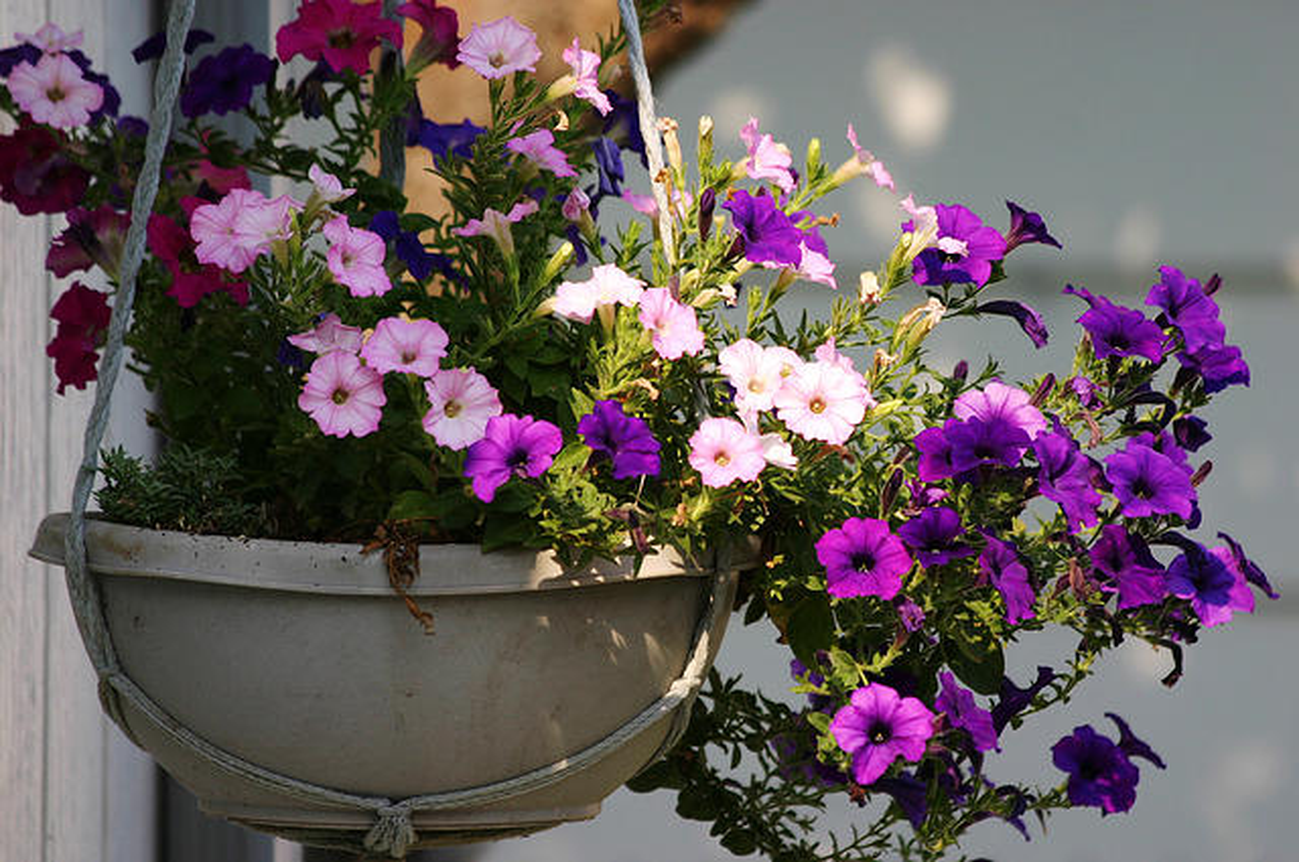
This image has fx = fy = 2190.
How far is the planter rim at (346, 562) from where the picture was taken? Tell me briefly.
The depth is 103.3 cm.
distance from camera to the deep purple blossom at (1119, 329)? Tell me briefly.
That's 114.0 cm.
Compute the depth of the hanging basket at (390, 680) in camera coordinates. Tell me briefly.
The depth is 104.5 cm.
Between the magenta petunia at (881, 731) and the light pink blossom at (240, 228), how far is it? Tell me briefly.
Best guess: 41.0 cm.
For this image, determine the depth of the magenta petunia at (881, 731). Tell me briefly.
That's 111.3 cm.
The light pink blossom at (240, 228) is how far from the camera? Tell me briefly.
About 108.8 cm from the camera.
